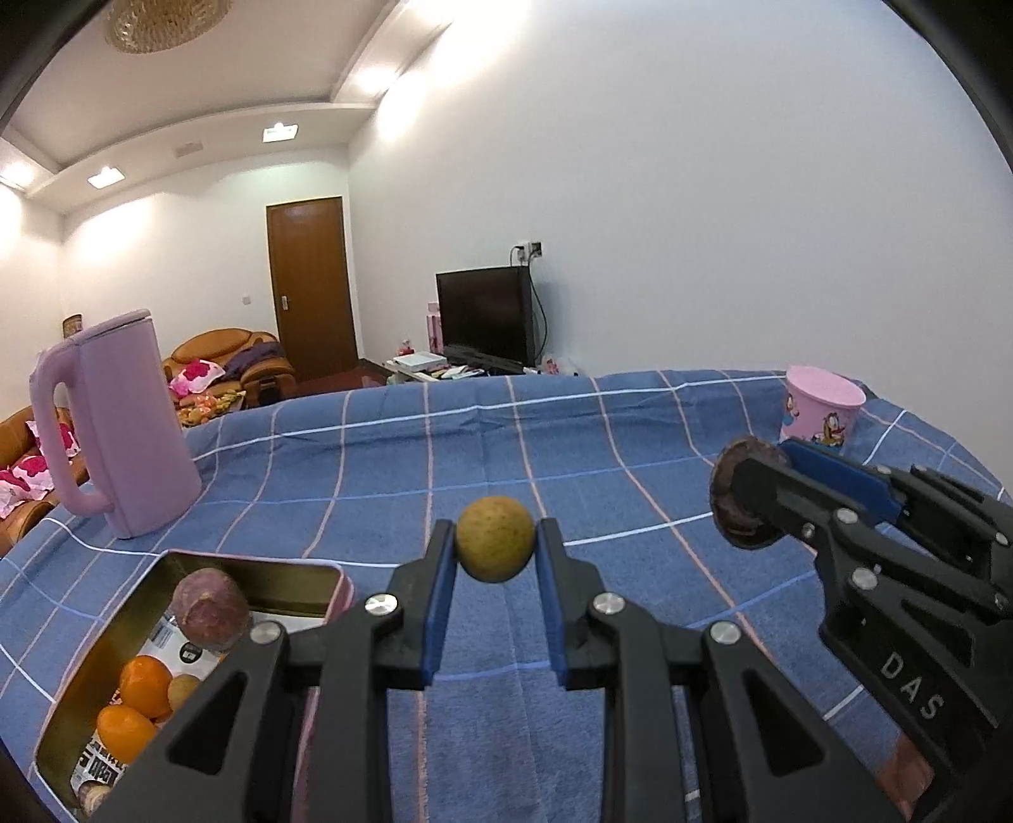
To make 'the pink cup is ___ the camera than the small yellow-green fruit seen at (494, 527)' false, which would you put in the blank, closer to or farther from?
closer to
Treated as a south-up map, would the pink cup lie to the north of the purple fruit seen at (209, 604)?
no
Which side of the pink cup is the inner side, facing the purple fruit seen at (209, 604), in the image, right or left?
left
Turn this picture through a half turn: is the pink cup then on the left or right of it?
left
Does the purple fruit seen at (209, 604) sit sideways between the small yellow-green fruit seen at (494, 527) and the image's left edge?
yes
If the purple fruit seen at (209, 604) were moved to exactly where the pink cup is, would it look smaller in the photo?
yes
